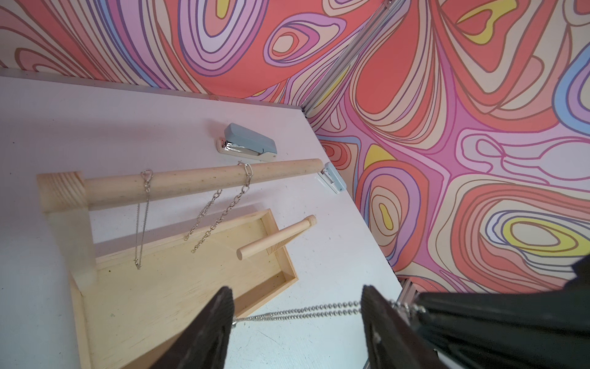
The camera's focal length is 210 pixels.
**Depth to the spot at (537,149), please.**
48.3 centimetres

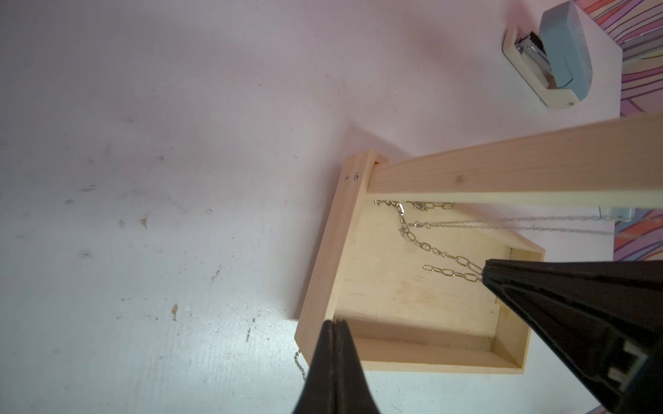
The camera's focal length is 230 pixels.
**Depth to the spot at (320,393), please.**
6.1 centimetres

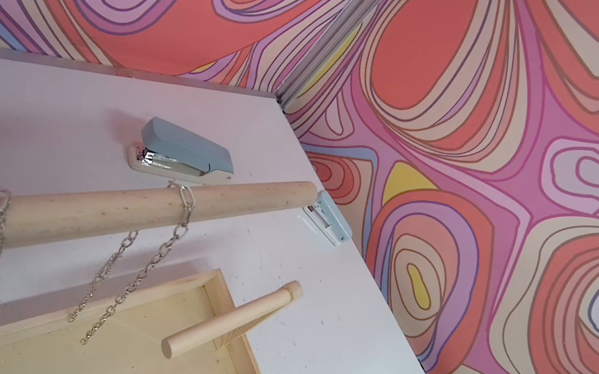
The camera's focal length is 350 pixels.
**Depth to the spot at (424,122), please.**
72.8 centimetres

